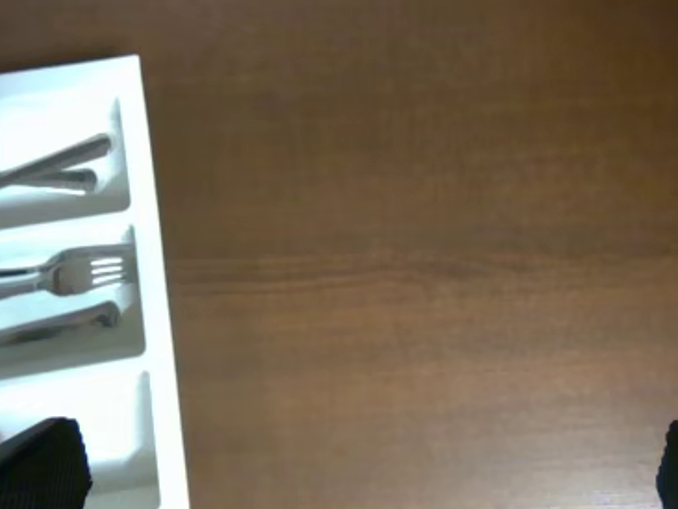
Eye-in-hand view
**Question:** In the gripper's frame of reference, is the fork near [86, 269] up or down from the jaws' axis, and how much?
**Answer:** down 14.4 cm

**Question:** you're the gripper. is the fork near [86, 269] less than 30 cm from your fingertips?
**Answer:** no

